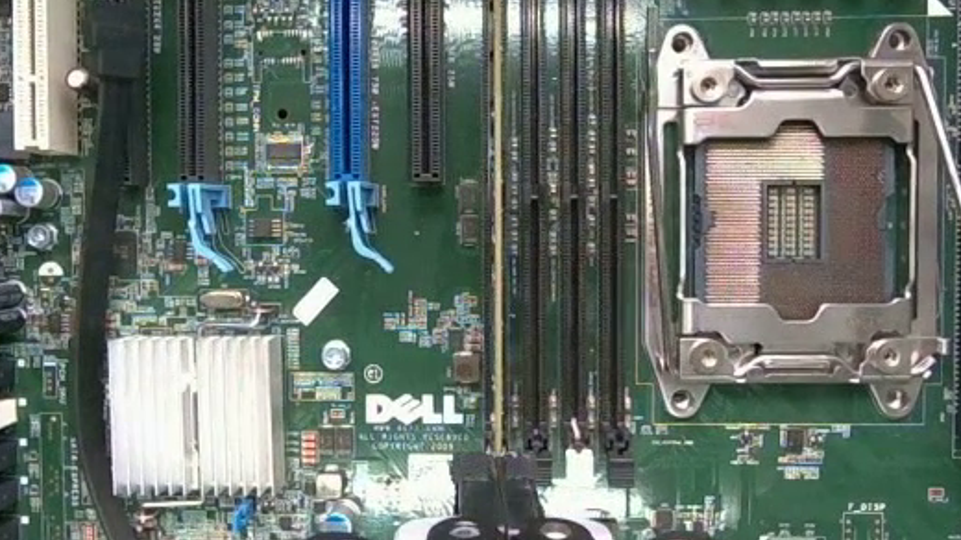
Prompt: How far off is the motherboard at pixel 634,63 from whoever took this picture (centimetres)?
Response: Roughly 19.3 centimetres.

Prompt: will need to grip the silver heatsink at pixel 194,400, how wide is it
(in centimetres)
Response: Roughly 4.5 centimetres.

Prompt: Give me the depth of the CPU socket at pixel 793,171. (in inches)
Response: Roughly 7.4 inches.

